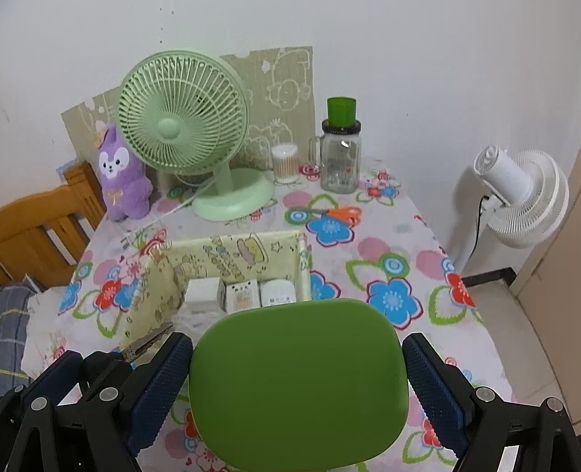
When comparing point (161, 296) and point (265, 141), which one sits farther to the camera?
point (265, 141)

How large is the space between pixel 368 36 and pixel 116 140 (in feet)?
1.89

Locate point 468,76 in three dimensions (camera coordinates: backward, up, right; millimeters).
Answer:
(-506, 415, 437)

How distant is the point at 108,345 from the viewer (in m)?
0.33

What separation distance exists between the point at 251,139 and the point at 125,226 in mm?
345

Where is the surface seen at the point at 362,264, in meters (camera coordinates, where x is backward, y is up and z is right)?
(-0.407, -0.042, 0.108)

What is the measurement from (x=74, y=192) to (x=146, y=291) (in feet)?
1.64

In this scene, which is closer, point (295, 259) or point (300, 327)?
point (300, 327)

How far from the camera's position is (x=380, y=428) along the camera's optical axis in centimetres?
8.9

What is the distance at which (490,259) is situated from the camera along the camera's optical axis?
1.06 meters

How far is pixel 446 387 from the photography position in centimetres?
6.8

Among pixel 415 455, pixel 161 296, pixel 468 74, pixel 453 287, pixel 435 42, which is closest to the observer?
pixel 415 455

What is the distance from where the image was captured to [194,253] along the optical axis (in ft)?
1.11

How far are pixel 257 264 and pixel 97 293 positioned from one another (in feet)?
1.05

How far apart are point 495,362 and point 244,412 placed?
34.3 centimetres

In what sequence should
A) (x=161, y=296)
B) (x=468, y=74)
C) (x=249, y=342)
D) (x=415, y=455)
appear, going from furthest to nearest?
(x=468, y=74) > (x=161, y=296) > (x=415, y=455) > (x=249, y=342)

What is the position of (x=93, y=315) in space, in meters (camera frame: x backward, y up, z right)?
(-0.371, -0.127, -0.337)

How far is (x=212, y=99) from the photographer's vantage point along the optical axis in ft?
1.07

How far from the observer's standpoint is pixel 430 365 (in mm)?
82

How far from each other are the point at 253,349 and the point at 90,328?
0.41 m

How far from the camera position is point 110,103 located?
0.47 meters

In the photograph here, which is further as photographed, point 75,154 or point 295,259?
point 75,154

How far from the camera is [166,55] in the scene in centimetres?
28.5
